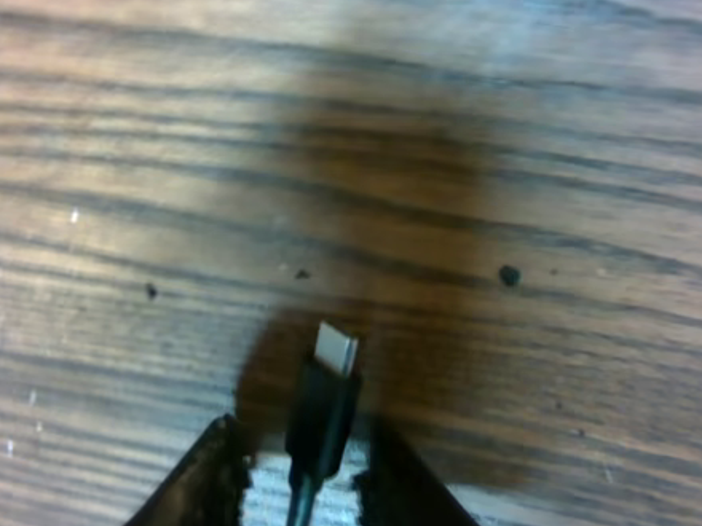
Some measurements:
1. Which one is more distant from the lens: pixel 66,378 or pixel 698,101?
pixel 66,378
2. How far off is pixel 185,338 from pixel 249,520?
4.1 cm
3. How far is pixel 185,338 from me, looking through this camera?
9.8 cm
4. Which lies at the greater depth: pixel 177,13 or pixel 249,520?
pixel 249,520
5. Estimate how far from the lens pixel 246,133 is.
8.8 cm
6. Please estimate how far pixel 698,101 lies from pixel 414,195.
4.4 cm
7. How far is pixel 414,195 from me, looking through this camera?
8.8 cm
